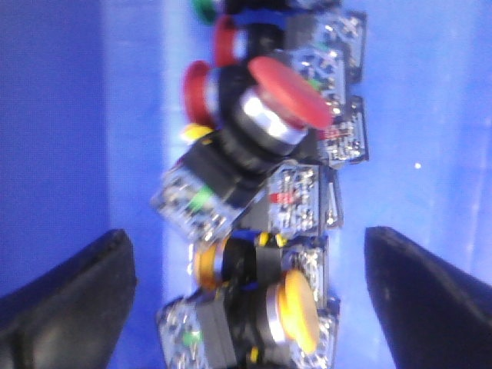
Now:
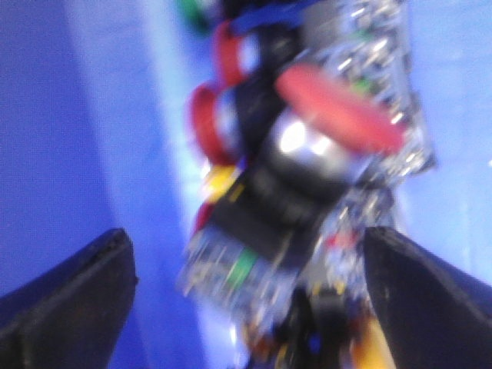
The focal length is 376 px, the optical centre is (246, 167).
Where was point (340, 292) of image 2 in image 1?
[280, 244]
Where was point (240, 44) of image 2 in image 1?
[233, 35]
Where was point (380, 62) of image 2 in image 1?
[331, 67]
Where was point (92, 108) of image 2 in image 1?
[105, 66]
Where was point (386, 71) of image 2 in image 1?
[334, 74]
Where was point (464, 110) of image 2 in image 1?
[401, 120]
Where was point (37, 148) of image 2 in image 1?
[55, 90]
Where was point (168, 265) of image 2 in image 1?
[147, 212]
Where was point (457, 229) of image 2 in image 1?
[381, 214]
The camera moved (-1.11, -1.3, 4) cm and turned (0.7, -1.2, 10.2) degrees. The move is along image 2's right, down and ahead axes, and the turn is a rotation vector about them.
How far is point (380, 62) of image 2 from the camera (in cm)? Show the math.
In image 1: (331, 67)
Lens distortion: small
Without the rotation = (331, 67) rotated by (-0.7, 1.2, -10.2) degrees = (320, 57)
Shift in x = 320 - 380 = -60 px
Pixels from centre = 320 - 246 = 74 px
Depth = (focal length * move right - pixels from centre * move ahead) / shift = (376 * (-1.11) - 74 * 4) / (-60) = (-417.36 - 296) / (-60) = -713.36 / (-60) = 11.9 cm
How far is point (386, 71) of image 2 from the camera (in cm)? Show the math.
In image 1: (334, 74)
Lens distortion: small
Without the rotation = (334, 74) rotated by (-0.7, 1.2, -10.2) degrees = (324, 64)
Shift in x = 324 - 386 = -62 px
Pixels from centre = 324 - 246 = 78 px
Depth = (focal length * move right - pixels from centre * move ahead) / shift = (376 * (-1.11) - 78 * 4) / (-62) = (-417.36 - 312) / (-62) = -729.36 / (-62) = 11.8 cm
